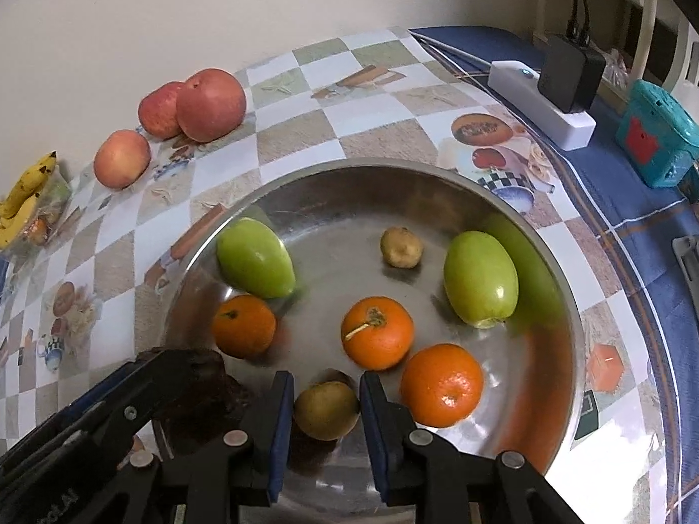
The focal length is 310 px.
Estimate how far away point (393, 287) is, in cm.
17.5
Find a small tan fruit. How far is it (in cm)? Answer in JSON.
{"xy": [400, 247], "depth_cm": 16.2}
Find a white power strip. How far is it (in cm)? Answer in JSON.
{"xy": [512, 79], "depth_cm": 18.9}
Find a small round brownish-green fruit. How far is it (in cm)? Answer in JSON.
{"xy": [325, 411], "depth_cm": 11.7}
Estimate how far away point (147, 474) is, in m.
0.060
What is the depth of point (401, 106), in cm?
21.9
